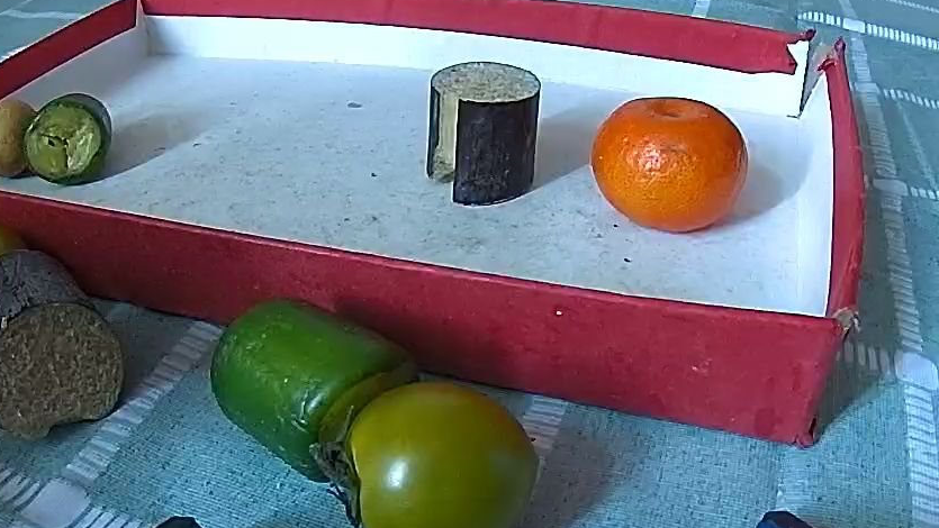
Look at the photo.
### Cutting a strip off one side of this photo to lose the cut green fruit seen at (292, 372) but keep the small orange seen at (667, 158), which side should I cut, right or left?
left

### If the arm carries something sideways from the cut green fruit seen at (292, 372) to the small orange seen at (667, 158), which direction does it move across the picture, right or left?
right

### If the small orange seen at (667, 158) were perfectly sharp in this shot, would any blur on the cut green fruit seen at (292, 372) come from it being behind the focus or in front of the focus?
in front of the focus

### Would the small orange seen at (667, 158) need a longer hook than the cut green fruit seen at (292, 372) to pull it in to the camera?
yes

